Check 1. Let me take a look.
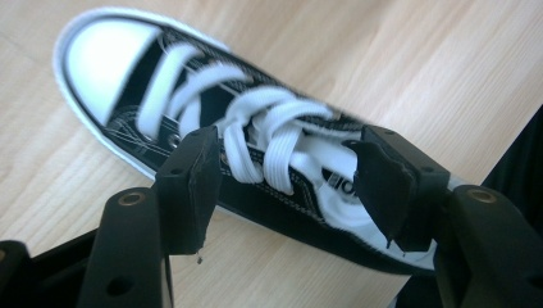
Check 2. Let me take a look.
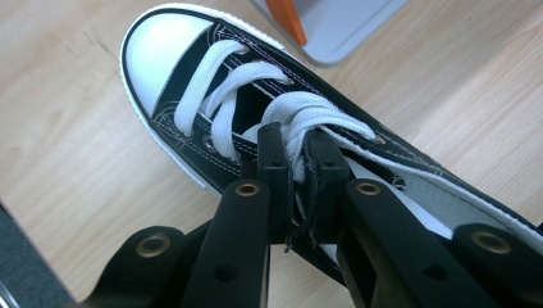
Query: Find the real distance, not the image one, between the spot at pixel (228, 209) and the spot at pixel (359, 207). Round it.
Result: 3 cm
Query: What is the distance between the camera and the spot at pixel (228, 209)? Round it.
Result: 7 cm
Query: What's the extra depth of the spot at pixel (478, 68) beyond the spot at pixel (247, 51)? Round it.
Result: 9 cm
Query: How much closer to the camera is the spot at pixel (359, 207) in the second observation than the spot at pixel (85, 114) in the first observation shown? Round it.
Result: 11 cm
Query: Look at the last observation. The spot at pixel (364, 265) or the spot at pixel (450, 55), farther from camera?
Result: the spot at pixel (450, 55)
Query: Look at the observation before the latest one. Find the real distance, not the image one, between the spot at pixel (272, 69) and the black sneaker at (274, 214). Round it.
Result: 10 cm
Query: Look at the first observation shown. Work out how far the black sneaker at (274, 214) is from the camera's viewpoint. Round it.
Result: 18 cm
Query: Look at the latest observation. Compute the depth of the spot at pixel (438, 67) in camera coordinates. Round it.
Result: 25 cm
